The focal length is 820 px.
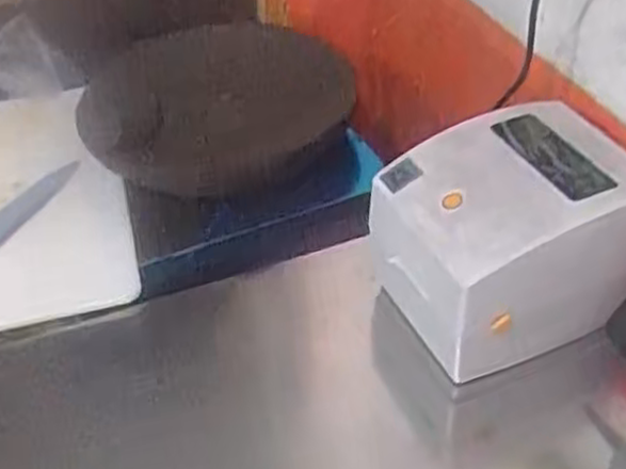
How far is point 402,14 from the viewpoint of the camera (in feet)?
3.910

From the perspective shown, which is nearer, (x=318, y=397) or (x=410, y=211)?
(x=410, y=211)

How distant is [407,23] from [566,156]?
0.544m

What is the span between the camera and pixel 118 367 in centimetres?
81.4

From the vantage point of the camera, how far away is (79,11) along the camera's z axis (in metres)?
1.263

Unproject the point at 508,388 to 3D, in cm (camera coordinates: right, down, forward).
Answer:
(18.5, 14.6, 78.0)

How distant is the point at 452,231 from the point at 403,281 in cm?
7.4

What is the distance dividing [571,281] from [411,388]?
7.78 inches

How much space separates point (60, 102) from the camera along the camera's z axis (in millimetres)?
1083

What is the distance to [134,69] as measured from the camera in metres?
0.980

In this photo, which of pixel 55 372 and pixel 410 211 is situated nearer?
pixel 410 211

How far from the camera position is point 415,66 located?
1.263 meters

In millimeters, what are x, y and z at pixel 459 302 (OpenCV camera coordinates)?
(120, 56, 677)

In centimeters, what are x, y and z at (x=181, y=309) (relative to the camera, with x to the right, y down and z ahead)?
(-13.4, 7.7, 84.1)

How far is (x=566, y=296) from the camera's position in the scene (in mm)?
722

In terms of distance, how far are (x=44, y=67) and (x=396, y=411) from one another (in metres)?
0.653

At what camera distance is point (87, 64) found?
1.072m

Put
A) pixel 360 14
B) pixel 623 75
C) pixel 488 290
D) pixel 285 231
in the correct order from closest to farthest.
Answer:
pixel 488 290 → pixel 623 75 → pixel 285 231 → pixel 360 14

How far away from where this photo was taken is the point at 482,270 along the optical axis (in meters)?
0.667

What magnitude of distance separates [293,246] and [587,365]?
13.85 inches

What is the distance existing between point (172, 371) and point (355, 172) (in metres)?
0.322

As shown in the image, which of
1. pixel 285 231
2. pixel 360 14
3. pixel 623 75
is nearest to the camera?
pixel 623 75

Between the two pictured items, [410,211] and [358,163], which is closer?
[410,211]
